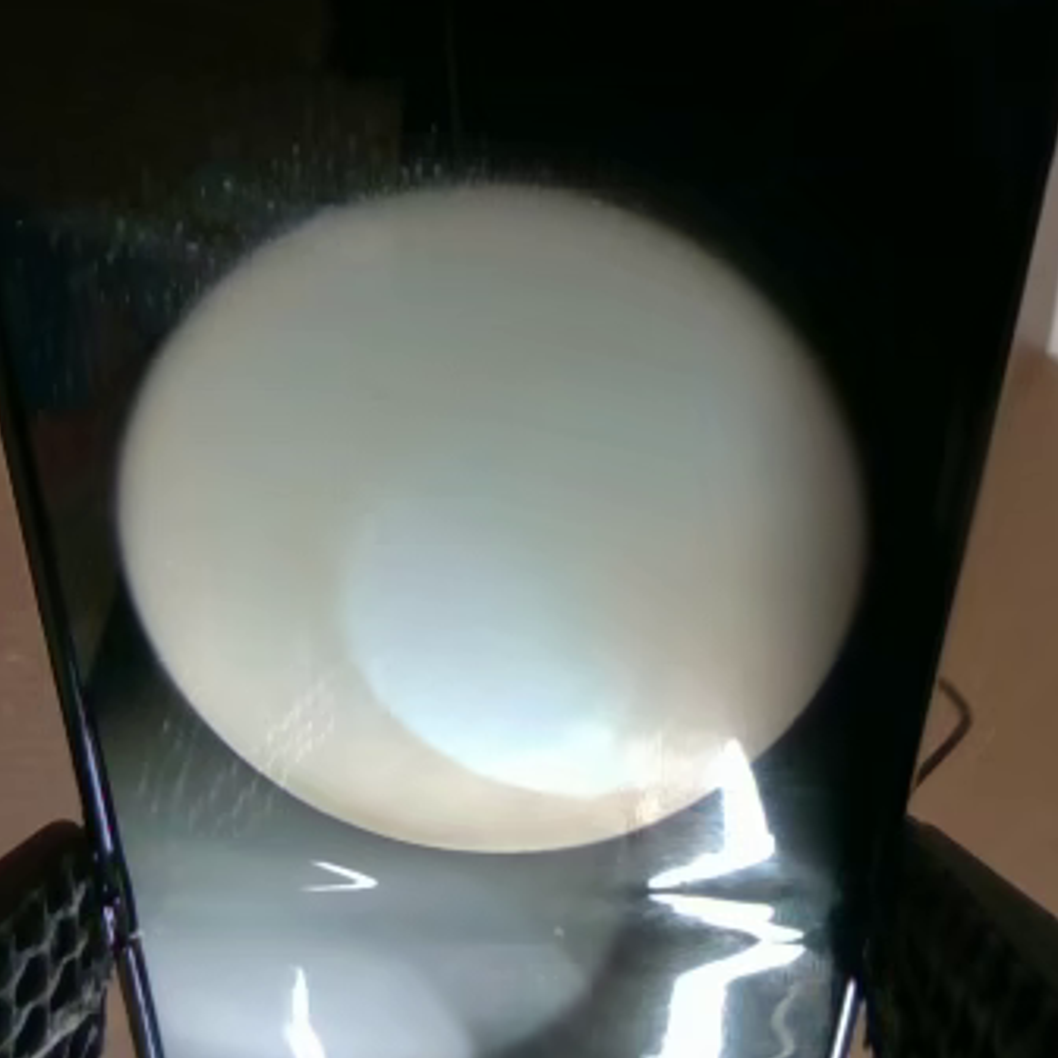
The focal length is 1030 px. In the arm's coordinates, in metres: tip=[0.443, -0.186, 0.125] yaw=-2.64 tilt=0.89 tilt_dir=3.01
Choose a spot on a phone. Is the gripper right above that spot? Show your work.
Phone: pixel (492, 524)
Going straight down, the gripper lands at: (488, 886)
Offset right in the image ≈ 0.011 m
Offset up in the image ≈ 0.035 m
Image right, in the arm's axes = (cos(yaw), sin(yaw)) = (cos(-2.64), sin(-2.64)) = (-0.877, -0.481)
Image up, in the arm's axes = (-sin(yaw), cos(yaw)) = (0.481, -0.877)
Move = offset right × image right + offset up × image up = 0.011 × (-0.877, -0.481) + 0.035 × (0.481, -0.877) = (0.007, -0.036) m
Target = tip + move = (0.443, -0.186) + (0.007, -0.036) = (0.450, -0.222) m
Length of the move = √(0.007² + (-0.036)²) = 0.037 m
Lined up (within 0.02 m)? 0.037 ≥ 0.02, so no
